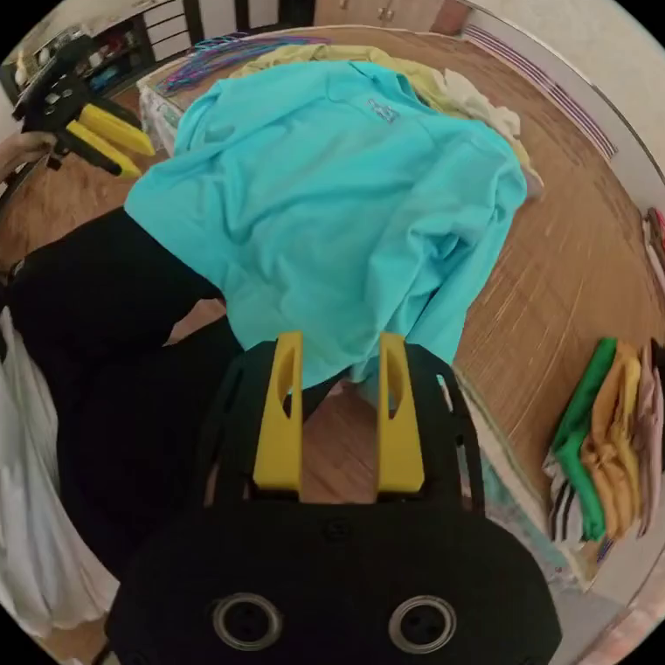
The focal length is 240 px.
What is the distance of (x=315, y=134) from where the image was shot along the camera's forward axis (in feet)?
0.970

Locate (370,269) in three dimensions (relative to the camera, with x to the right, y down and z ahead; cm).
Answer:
(3.9, -6.4, 24.4)

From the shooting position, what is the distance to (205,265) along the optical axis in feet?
0.890

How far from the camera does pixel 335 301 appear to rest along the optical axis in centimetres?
25.1

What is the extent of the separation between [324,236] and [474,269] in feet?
0.606

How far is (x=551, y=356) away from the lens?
13.76 inches

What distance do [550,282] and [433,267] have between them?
361 mm

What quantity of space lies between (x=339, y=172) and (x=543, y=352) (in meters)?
0.457

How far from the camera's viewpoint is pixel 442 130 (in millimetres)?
308

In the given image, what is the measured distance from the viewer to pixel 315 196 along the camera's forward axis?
0.924 feet

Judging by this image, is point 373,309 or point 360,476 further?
point 360,476

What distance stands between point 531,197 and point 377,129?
1.316ft

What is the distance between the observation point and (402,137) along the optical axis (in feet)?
1.004

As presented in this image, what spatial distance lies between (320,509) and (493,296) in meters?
0.410

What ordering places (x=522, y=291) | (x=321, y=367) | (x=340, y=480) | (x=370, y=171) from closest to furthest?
(x=321, y=367), (x=370, y=171), (x=522, y=291), (x=340, y=480)

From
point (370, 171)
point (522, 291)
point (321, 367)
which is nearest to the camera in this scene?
point (321, 367)

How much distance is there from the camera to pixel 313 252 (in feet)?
0.842

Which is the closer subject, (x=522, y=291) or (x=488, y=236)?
(x=488, y=236)

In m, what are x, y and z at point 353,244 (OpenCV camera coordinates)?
(0.023, -0.096, 0.257)

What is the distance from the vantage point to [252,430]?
0.071m

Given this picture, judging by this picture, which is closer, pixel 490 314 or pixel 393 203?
pixel 393 203

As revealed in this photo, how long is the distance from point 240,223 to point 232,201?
3.8 cm

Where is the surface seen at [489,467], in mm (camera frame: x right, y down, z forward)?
(261, 223, 318)
